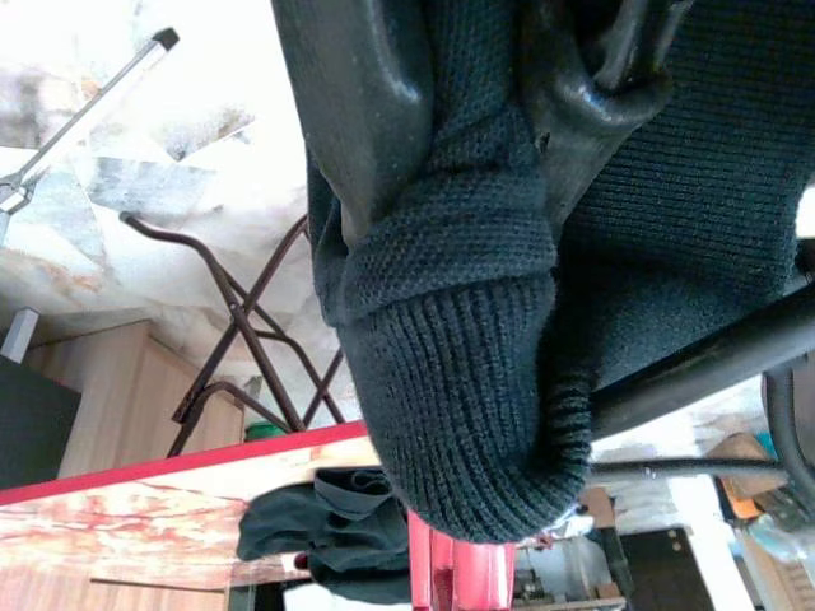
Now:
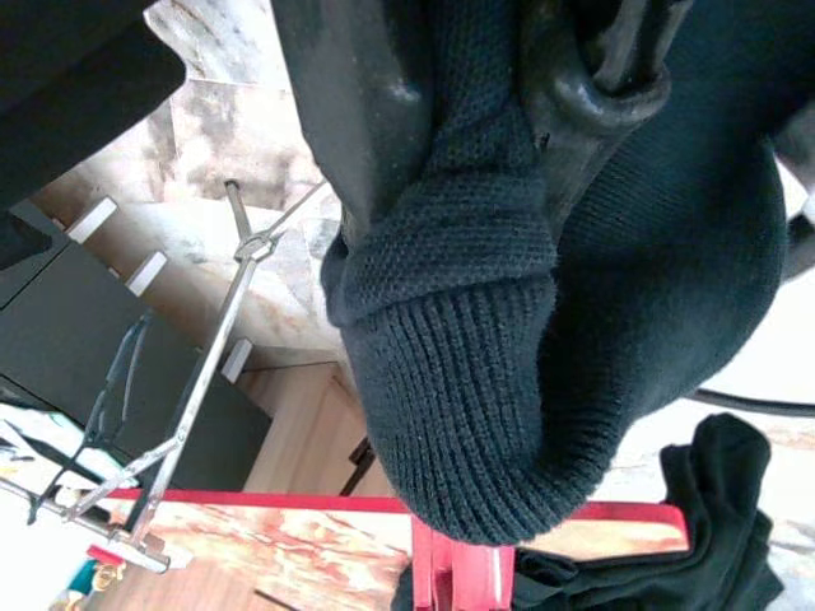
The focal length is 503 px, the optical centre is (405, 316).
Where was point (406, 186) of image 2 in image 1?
on the gripper
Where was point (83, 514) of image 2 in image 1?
out of view
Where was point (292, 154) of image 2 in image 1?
[39, 76]
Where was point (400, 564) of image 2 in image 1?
[237, 512]
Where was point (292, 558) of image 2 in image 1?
[119, 536]
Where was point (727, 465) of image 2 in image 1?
hidden
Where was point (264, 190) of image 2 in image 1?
[8, 124]
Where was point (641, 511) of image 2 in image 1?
hidden
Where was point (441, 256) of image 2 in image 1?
on the gripper
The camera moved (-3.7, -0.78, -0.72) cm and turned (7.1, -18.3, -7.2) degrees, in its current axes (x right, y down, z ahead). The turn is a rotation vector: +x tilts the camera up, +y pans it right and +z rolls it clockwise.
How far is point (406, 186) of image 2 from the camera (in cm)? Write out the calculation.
In image 1: it moves with the camera, so can't triangulate
Estimated depth: about 6.0 cm
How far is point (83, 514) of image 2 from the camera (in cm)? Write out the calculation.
In image 1: out of view, so can't triangulate
Estimated depth: about 59.8 cm
